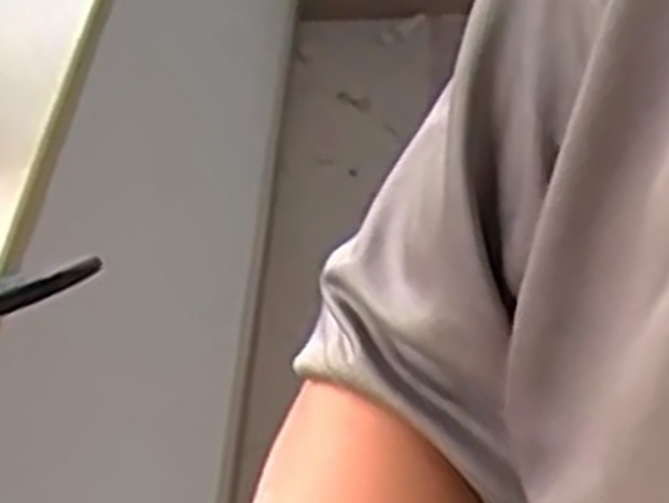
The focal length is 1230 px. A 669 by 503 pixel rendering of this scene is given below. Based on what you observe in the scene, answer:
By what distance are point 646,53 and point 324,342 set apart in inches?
6.91

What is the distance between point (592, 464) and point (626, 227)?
5.5 centimetres

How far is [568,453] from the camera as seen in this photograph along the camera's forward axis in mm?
302

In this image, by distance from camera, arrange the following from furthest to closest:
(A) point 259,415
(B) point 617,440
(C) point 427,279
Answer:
(A) point 259,415, (C) point 427,279, (B) point 617,440

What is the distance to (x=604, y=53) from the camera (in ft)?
0.898

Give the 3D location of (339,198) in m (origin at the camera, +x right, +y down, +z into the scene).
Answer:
(0.007, -0.098, 2.314)

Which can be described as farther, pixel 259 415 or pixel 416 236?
pixel 259 415

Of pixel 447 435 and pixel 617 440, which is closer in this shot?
pixel 617 440

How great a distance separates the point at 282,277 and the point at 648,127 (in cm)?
194.6

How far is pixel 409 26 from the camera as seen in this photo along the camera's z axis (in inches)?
103.76

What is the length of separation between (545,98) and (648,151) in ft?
0.158

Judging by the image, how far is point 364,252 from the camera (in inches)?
15.60

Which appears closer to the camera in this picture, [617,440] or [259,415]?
[617,440]

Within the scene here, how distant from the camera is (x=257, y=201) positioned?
2079 mm

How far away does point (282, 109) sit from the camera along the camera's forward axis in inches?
87.89

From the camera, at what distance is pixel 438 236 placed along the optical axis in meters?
0.355

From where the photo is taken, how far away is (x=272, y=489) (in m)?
0.403

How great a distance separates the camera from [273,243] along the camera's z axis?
7.097ft

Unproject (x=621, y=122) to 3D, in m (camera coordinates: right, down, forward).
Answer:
(0.062, -0.028, 0.275)

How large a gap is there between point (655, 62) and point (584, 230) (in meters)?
0.042

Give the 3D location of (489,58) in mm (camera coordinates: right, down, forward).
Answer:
(41, -51, 333)

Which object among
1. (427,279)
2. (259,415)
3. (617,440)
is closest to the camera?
(617,440)
